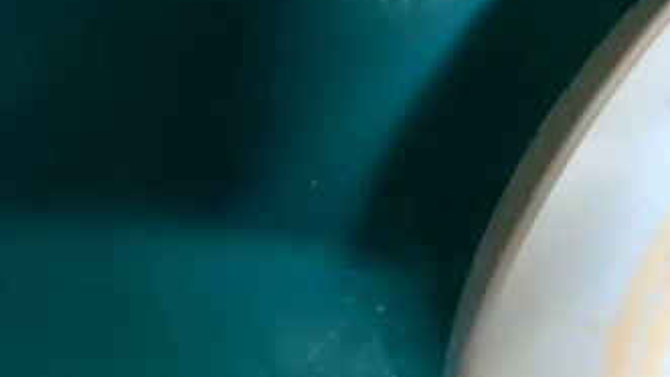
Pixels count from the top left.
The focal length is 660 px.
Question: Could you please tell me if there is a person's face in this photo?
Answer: No, there isn't.

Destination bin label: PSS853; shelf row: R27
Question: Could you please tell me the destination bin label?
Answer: The destination bin label is PSS853.

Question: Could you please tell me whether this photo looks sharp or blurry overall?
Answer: The photo looks rather soft and blurry overall.

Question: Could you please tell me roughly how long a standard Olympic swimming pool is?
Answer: 50 metres

Question: Measure the spot at (71, 296) to the point at (92, 244), straight line.
Answer: ~0.011 m

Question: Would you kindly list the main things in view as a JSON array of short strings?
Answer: ["dark teal surface", "pale object with a curved rim", "dark shadows", "small light specks"]

